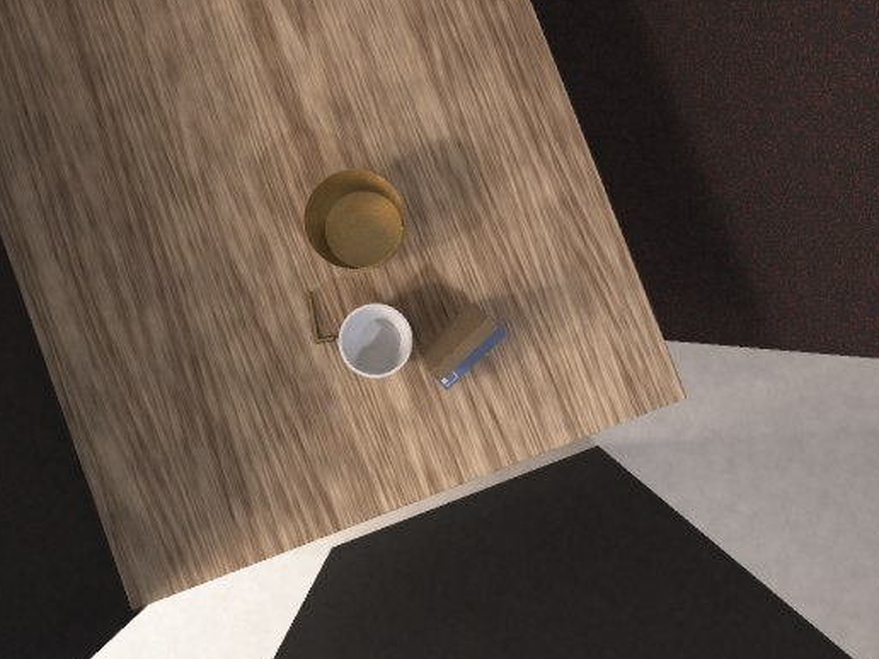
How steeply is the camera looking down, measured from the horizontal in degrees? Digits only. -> 89
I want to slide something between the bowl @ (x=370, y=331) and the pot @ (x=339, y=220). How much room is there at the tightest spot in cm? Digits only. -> 4.8
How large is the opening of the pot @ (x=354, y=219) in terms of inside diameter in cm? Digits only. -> 13.8
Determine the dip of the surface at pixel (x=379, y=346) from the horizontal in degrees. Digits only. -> 0
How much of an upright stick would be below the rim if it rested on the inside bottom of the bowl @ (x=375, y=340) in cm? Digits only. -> 4.7
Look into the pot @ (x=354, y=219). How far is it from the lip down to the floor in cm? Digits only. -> 8.2
